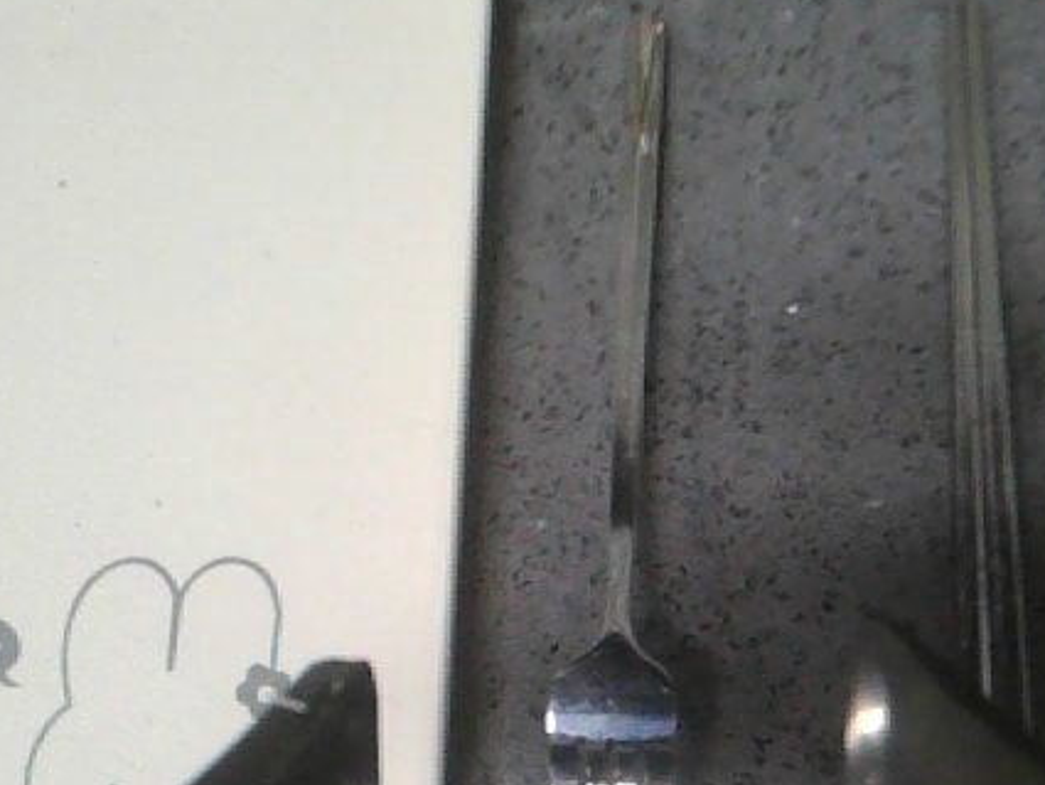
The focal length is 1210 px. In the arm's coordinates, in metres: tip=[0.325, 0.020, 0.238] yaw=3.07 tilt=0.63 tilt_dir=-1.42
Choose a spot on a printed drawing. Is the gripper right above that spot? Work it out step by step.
Printed drawing: pixel (170, 665)
Spot straight below the gripper: (730, 728)
Gap right in the picture ≈ -0.115 m
Gap up in the picture ≈ 0.016 m
Picture right, in the arm's axes = (cos(yaw), sin(yaw)) = (cos(3.07), sin(3.07)) = (-0.997, 0.072)
Picture up, in the arm's axes = (-sin(yaw), cos(yaw)) = (-0.072, -0.997)
Move = gap right · picture right + gap up · picture up = -0.115 · (-0.997, 0.072) + 0.016 · (-0.072, -0.997) = (0.114, -0.024) m
New position = tip + move = (0.325, 0.020) + (0.114, -0.024) = (0.439, -0.004) m
Length of the move = √(0.114² + (-0.024)²) = 0.116 m
Lined up (within 0.02 m)? 0.116 ≥ 0.02, so no
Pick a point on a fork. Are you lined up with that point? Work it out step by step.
Fork: pixel (613, 722)
Spot straight below the gripper: (730, 728)
Gap right in the picture ≈ -0.021 m
Gap up in the picture ≈ 0.001 m
Picture right, in the arm's axes = (cos(yaw), sin(yaw)) = (cos(3.07), sin(3.07)) = (-0.997, 0.072)
Picture up, in the arm's axes = (-sin(yaw), cos(yaw)) = (-0.072, -0.997)
Move = gap right · picture right + gap up · picture up = -0.021 · (-0.997, 0.072) + 0.001 · (-0.072, -0.997) = (0.021, -0.003) m
New position = tip + move = (0.325, 0.020) + (0.021, -0.003) = (0.346, 0.017) m
Length of the move = √(0.021² + (-0.003)²) = 0.021 m
Lined up (within 0.02 m)? 0.021 ≥ 0.02, so no
